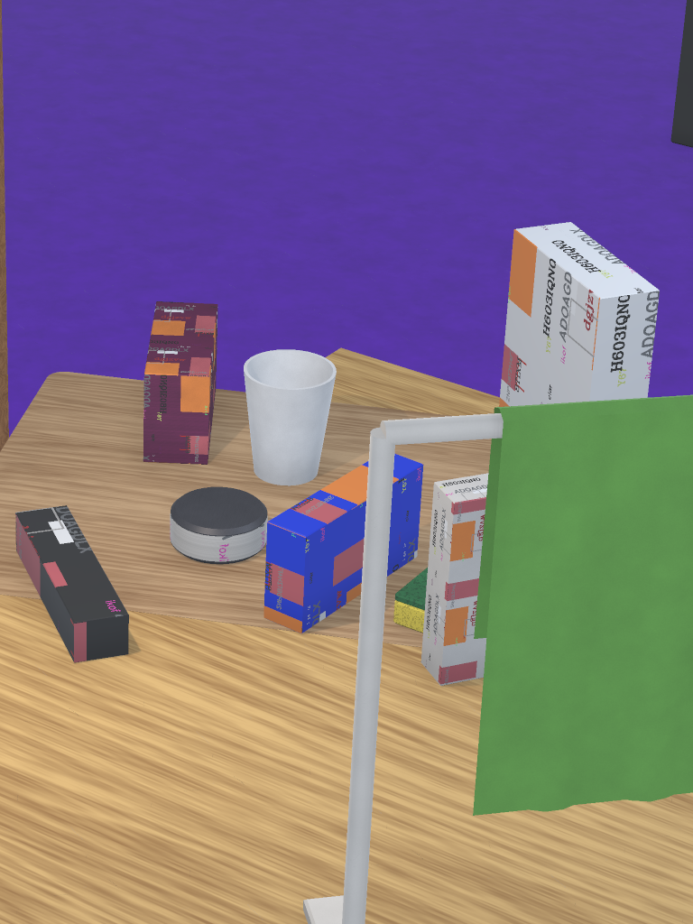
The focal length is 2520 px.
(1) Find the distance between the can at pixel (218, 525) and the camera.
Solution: 2.17m
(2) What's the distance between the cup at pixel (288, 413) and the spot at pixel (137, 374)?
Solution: 2.12m
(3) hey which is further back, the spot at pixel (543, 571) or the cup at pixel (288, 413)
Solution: the cup at pixel (288, 413)
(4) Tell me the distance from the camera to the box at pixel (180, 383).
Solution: 2.31m
